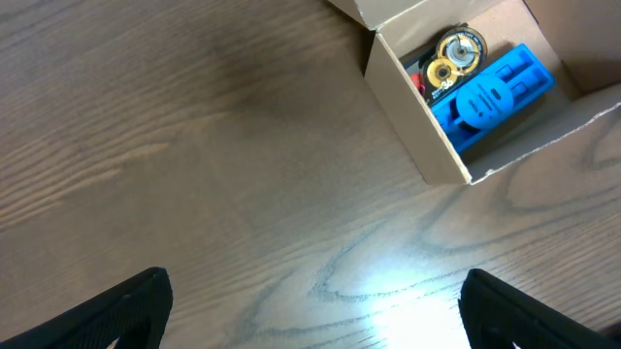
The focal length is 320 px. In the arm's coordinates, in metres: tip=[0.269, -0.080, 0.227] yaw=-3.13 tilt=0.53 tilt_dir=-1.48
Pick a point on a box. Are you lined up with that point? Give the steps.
Box: at (568, 29)
Where the gripper would land: (321, 224)
Offset right in the picture ≈ 0.234 m
Offset up in the picture ≈ 0.190 m
Picture right, in the arm's axes = (cos(yaw), sin(yaw)) = (cos(-3.13), sin(-3.13)) = (-1.000, -0.012)
Picture up, in the arm's axes = (-sin(yaw), cos(yaw)) = (0.012, -1.000)
Move = offset right · picture right + offset up · picture up = 0.234 · (-1.000, -0.012) + 0.190 · (0.012, -1.000) = (-0.232, -0.193) m
Goal = tip + move = (0.269, -0.080) + (-0.232, -0.193) = (0.037, -0.273) m
Length of the move = √((-0.232)² + (-0.193)²) = 0.302 m
Lined up (within 0.02 m)? 0.302 ≥ 0.02, so no
